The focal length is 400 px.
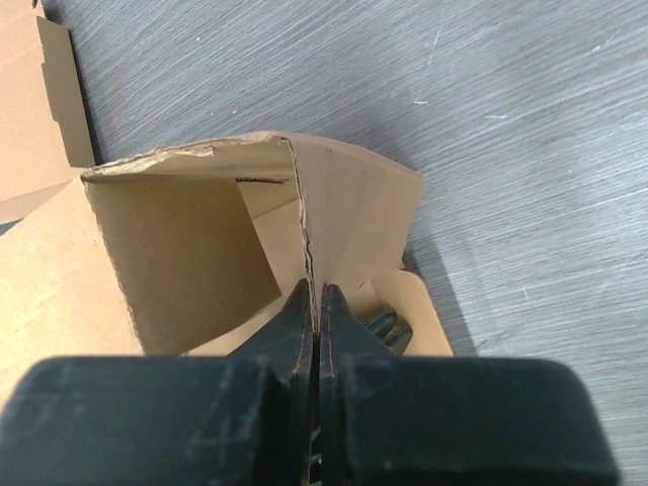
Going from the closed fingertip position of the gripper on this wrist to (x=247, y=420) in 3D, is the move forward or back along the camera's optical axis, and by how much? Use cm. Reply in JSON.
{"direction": "back", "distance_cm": 11.5}

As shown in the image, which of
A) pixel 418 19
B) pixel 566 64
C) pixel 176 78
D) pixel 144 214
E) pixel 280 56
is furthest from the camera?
pixel 176 78

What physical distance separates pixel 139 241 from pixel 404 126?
190mm

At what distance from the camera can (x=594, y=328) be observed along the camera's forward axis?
0.245m

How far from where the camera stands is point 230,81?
0.998ft

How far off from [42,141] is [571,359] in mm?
495

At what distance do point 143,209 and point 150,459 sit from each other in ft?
0.397

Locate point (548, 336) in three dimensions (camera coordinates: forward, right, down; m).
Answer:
(0.256, 0.145, 0.061)

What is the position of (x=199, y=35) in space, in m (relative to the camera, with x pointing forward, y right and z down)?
(0.305, -0.098, -0.161)

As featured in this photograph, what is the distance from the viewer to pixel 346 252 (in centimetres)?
15.9

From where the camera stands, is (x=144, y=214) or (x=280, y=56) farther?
(x=280, y=56)

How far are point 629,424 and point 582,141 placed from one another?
181 millimetres

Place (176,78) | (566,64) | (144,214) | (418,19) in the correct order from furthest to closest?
(176,78)
(418,19)
(566,64)
(144,214)

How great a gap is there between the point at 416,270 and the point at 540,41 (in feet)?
0.518

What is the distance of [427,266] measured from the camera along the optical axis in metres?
0.277

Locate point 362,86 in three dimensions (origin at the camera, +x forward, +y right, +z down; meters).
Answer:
(0.268, 0.025, -0.106)

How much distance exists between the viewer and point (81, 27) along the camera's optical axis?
347 millimetres

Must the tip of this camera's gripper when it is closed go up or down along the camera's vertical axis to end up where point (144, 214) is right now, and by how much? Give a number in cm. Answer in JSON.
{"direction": "up", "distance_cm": 2.8}

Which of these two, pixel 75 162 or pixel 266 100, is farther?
pixel 75 162

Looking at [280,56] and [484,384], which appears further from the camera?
[280,56]

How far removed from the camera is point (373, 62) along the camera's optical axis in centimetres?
26.2

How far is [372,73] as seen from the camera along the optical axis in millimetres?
264

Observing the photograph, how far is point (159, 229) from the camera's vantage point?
5.55 inches

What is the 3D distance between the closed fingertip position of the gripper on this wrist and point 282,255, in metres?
0.157

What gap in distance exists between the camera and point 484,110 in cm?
24.3

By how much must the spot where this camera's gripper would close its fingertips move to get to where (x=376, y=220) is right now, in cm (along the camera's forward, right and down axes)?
(3.7, 2.7, -2.8)

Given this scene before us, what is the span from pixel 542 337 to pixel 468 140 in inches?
5.41
